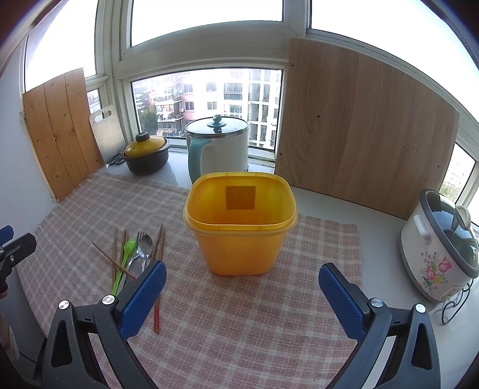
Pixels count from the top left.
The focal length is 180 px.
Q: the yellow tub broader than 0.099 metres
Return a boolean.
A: True
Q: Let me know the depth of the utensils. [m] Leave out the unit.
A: 0.323
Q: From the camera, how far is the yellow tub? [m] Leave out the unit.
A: 0.205
